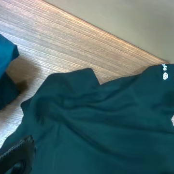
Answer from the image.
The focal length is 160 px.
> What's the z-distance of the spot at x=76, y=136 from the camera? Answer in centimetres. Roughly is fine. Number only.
35
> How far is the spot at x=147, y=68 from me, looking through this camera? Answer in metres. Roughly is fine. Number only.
0.41
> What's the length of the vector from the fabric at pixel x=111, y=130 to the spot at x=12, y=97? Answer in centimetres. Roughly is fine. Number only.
22
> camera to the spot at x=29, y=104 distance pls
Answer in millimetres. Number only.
344
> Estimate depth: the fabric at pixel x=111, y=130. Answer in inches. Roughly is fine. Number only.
14
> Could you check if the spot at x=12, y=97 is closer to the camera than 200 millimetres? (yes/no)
No
